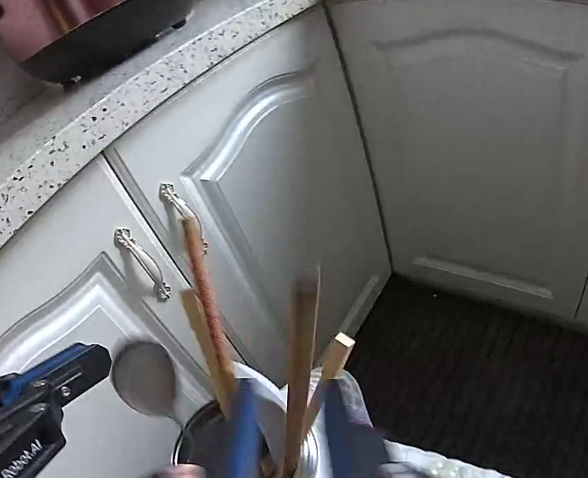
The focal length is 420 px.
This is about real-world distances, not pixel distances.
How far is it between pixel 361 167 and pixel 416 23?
0.315 m

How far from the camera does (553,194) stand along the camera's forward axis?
2.034 ft

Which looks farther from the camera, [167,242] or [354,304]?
[354,304]

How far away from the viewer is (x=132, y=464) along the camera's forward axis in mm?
461

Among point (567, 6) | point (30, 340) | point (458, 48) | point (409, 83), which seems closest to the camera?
point (30, 340)

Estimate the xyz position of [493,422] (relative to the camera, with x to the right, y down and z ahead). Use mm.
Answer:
(405, 356, 725)

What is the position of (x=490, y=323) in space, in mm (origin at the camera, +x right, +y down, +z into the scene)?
(454, 184, 891)

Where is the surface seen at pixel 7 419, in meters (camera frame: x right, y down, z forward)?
(-0.111, 0.067, 0.125)

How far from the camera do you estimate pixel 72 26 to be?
0.403 metres

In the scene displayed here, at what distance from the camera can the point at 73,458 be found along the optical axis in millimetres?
389

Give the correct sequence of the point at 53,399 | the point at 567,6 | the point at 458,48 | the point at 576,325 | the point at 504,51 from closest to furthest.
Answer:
1. the point at 53,399
2. the point at 567,6
3. the point at 504,51
4. the point at 458,48
5. the point at 576,325

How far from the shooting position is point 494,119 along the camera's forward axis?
0.602m

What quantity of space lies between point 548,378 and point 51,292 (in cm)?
89.8

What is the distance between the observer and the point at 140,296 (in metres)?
0.448

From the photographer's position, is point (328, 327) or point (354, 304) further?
point (354, 304)

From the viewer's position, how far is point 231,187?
0.537 m

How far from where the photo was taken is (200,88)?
18.18 inches

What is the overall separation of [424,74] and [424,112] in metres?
0.073

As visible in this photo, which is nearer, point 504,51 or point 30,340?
point 30,340

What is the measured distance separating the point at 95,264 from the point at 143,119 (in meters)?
0.157

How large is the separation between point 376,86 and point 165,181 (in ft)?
1.371

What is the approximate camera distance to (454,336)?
89.7 cm

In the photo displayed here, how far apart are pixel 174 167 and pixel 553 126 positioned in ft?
1.777
